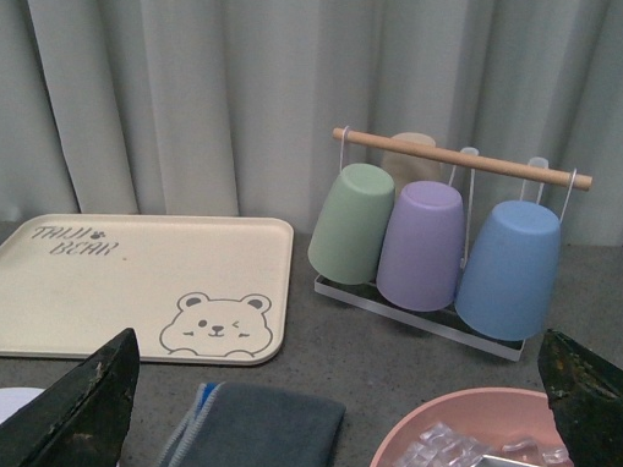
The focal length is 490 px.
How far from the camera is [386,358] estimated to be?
487 mm

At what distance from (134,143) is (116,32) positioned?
14.3cm

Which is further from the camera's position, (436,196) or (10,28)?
(10,28)

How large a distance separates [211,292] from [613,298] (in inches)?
18.49

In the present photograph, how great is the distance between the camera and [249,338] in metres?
0.501

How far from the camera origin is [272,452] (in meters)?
0.371

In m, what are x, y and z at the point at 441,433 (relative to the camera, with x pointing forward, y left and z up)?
(0.317, -0.083, -0.129)

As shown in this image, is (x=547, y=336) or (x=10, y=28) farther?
(x=10, y=28)

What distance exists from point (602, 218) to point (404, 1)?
0.392 m

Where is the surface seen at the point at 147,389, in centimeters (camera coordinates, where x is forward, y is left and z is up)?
(44.5, 15.2, -14.5)

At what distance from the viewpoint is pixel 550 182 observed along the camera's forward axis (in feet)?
1.474

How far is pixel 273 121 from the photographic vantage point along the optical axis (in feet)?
2.026

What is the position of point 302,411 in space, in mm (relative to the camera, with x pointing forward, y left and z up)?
(403, 7, -147)

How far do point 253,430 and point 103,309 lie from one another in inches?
9.90

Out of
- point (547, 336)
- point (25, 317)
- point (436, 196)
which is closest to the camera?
point (547, 336)

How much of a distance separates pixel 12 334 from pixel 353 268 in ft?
1.206

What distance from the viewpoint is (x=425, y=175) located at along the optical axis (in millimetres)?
534

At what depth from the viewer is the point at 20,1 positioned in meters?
0.546

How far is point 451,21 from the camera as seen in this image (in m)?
0.543

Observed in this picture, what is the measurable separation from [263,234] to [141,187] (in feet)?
0.615

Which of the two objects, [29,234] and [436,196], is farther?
[29,234]

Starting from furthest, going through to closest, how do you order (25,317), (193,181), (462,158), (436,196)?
(193,181) > (25,317) > (462,158) > (436,196)

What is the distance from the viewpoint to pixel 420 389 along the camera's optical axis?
45.4 cm
